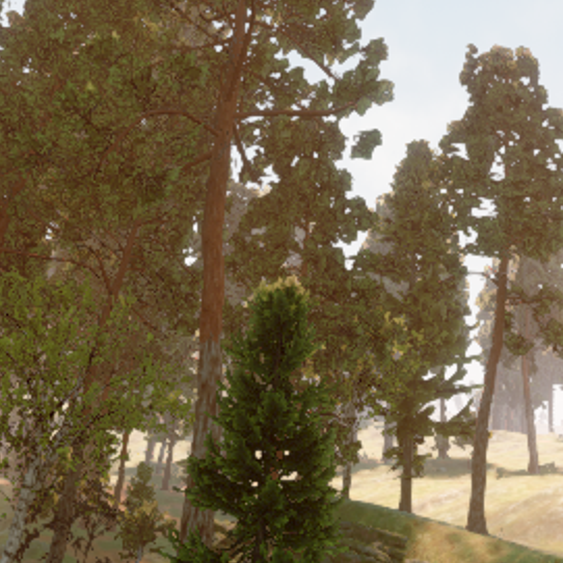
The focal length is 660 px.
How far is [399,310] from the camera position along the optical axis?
2258 inches

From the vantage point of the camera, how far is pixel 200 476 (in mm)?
18351

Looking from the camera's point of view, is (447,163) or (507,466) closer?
(447,163)

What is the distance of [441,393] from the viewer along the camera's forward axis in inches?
2249

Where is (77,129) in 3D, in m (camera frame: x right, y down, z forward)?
(-9.65, -7.16, 29.83)

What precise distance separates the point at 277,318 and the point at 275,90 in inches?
943

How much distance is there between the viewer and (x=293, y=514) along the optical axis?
56.3ft

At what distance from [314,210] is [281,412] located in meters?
23.1

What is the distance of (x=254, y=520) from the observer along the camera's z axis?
60.1ft

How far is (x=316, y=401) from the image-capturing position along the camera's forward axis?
18.2 metres

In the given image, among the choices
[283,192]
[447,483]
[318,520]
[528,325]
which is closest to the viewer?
[318,520]

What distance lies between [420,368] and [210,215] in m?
27.1

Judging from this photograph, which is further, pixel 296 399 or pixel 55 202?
pixel 55 202

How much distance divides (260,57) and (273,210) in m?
9.47

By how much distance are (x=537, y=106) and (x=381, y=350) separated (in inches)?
754

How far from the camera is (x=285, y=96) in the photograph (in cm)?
3731

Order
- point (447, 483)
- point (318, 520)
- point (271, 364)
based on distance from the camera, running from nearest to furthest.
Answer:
1. point (318, 520)
2. point (271, 364)
3. point (447, 483)

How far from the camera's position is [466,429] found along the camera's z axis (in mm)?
57731

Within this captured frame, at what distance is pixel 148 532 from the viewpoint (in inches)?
1981

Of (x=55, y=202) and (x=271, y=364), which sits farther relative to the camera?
(x=55, y=202)

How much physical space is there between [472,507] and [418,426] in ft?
38.1

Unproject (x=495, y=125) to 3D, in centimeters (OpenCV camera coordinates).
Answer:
(1328, -1012, 4324)

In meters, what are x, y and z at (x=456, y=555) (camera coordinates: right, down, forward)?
(8.13, 12.81, 38.32)
